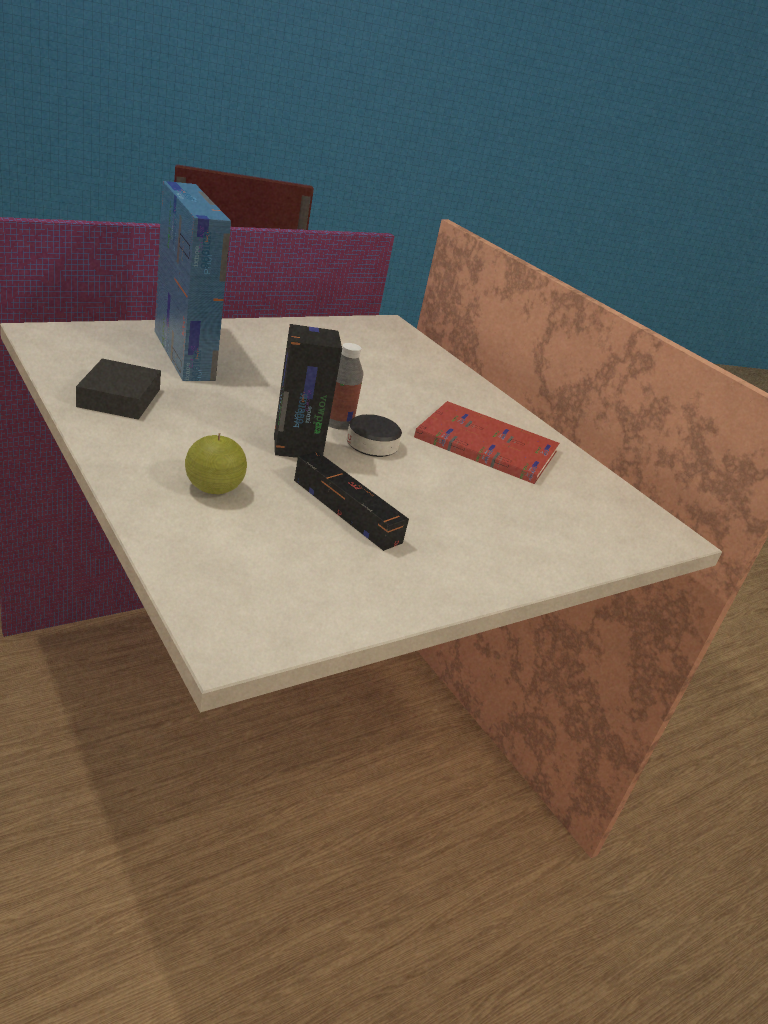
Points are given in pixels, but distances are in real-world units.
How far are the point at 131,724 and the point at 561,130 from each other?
3269 mm

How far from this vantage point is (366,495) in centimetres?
113.3

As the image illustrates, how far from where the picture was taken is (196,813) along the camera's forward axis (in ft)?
5.383

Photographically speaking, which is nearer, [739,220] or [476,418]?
[476,418]

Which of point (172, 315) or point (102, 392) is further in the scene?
point (172, 315)

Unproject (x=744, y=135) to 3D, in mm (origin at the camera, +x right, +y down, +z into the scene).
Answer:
(1725, -1802, 4008)

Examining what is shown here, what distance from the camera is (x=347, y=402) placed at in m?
1.348

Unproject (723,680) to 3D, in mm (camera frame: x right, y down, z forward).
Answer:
(940, 467, 2319)

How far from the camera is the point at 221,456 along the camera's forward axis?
1.094 metres

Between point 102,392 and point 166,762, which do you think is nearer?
point 102,392

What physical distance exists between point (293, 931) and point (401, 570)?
31.51 inches

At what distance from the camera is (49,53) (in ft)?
10.598

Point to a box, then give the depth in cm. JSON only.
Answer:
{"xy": [191, 279], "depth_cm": 131.6}

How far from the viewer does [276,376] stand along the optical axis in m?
1.497

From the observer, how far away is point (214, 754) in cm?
176.8

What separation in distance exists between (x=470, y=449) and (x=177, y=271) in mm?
564

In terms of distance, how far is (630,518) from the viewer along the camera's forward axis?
131.2 centimetres

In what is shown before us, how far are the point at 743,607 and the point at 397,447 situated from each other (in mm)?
1775
